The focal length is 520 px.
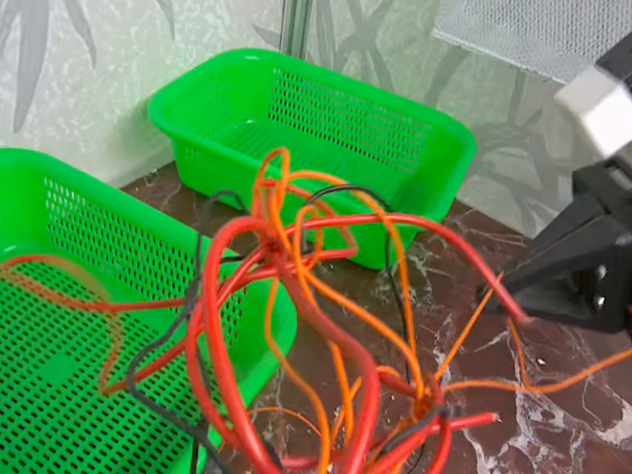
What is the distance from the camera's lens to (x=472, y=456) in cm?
46.1

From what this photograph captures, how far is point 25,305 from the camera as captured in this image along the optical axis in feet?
1.624

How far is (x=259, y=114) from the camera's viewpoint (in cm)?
81.8

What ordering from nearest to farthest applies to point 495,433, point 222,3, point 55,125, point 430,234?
1. point 495,433
2. point 55,125
3. point 430,234
4. point 222,3

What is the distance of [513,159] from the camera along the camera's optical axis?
30.84 inches

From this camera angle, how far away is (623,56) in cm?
24.4

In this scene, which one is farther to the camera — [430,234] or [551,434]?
[430,234]

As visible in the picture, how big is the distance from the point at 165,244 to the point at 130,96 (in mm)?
283

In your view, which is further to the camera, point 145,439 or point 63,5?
point 63,5

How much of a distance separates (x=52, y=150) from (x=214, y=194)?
7.63 inches

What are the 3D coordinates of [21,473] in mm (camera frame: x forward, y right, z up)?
(376, -230, -172)

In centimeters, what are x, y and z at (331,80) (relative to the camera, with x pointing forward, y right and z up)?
(76.7, 1.9, 20.0)

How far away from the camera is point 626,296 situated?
289 millimetres

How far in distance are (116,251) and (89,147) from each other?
20.6cm

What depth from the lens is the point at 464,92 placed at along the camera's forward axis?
2.584 feet

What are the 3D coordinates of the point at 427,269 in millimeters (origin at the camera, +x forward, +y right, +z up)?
(645, 136, -41)

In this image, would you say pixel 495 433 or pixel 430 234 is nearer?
pixel 495 433

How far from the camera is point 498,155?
0.795m

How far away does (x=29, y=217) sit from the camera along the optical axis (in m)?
0.539

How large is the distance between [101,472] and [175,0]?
0.539 m

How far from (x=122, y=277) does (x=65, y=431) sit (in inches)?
6.26

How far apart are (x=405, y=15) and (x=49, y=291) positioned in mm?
595

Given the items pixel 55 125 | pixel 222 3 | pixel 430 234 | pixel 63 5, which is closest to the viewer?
pixel 63 5
